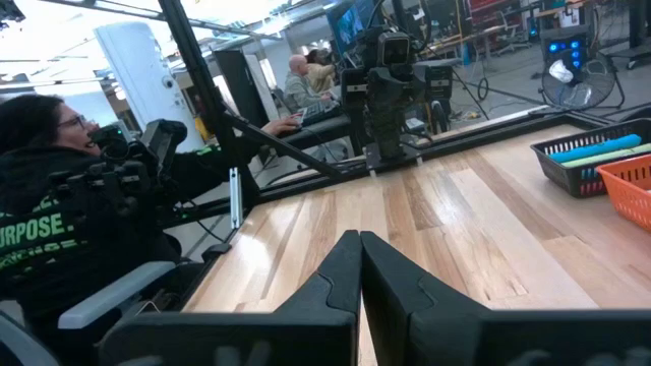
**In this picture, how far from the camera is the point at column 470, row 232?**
44.1 centimeters.

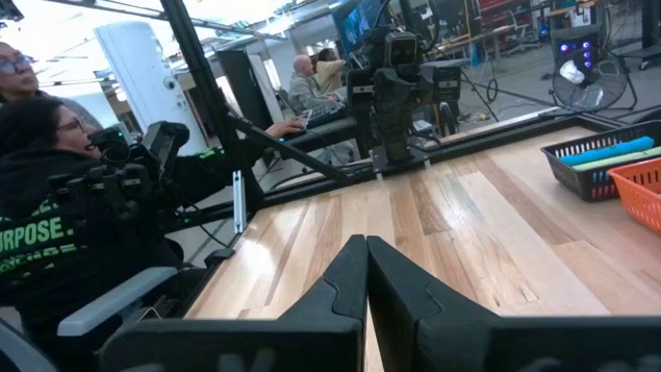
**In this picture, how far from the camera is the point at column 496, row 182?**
56.2 centimeters.

